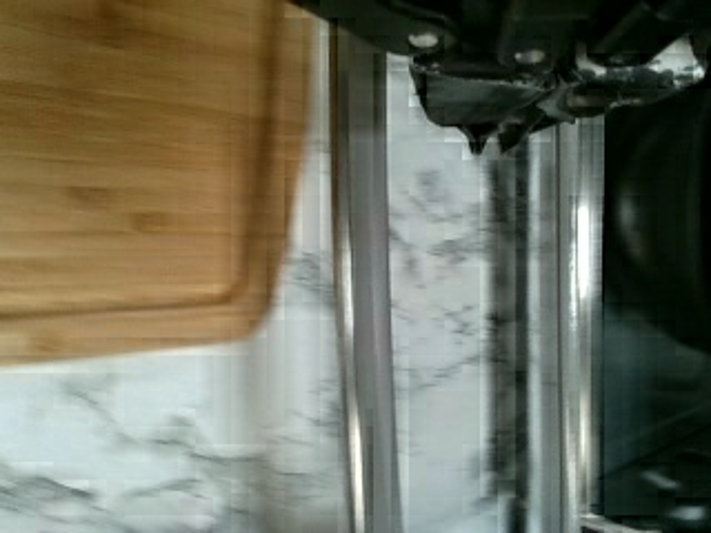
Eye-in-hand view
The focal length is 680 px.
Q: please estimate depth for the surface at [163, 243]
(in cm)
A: 23.0 cm
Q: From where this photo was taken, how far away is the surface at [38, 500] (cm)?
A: 23.0 cm
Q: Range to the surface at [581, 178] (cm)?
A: 33.0 cm
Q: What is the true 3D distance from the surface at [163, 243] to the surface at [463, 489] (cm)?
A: 21.8 cm
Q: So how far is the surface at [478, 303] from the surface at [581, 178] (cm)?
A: 8.2 cm
